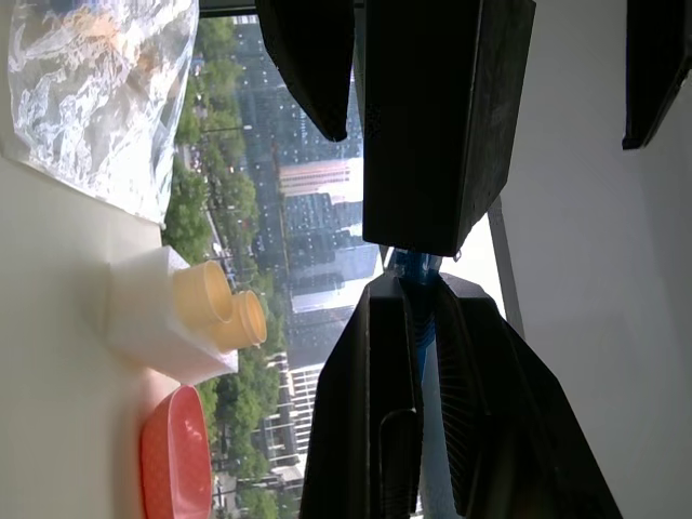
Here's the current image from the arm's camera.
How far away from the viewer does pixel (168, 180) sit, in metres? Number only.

0.513

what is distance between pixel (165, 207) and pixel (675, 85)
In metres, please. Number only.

0.504

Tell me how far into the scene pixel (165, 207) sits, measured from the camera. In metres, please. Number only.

0.516

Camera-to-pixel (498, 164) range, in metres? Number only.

0.105

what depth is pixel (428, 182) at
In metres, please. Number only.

0.076

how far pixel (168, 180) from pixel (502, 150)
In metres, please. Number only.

0.479

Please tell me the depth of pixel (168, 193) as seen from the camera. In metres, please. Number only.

0.519

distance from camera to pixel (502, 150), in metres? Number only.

0.107

